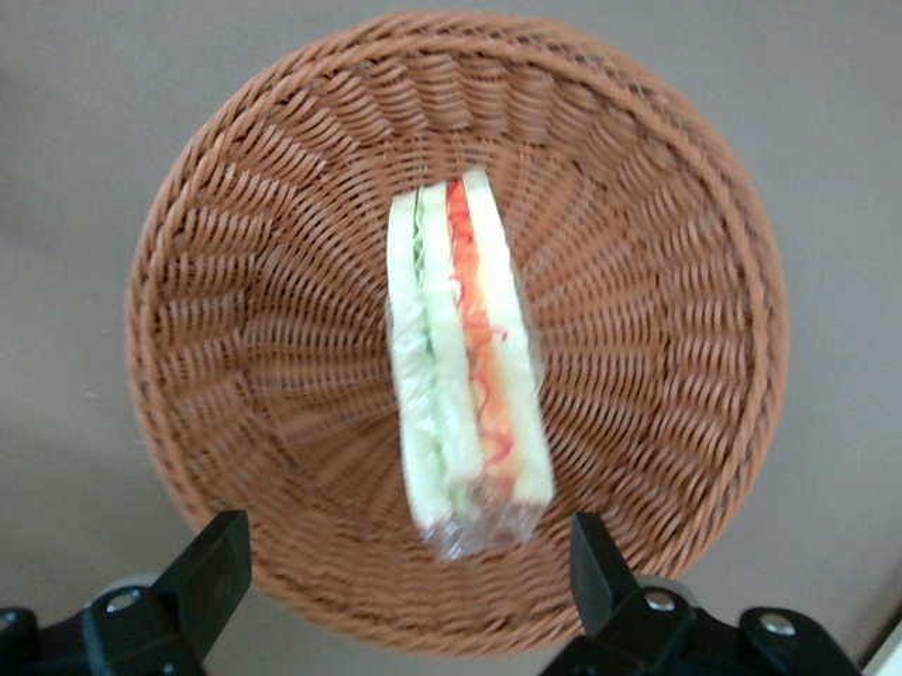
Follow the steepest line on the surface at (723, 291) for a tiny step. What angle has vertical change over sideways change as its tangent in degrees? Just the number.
63
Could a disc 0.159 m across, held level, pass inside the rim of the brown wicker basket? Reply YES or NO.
YES
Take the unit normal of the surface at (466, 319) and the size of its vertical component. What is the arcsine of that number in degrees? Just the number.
48
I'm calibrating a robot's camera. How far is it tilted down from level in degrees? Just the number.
79
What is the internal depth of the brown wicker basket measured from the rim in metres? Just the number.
0.042
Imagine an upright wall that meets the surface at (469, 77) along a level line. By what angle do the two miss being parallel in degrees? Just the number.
31
